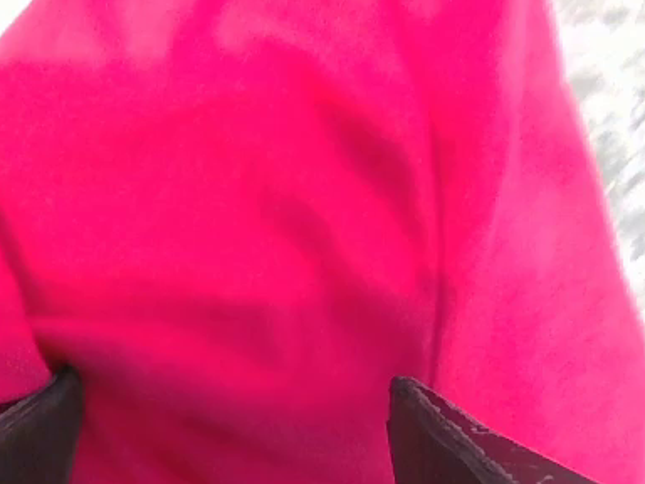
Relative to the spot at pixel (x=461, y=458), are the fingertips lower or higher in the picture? The fingertips are higher in the picture.
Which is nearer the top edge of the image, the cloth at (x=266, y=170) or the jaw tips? The cloth at (x=266, y=170) is nearer the top of the image than the jaw tips.
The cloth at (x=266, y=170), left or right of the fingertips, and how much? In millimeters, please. For the cloth: 7 millimetres to the right.
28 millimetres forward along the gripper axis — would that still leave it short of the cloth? yes
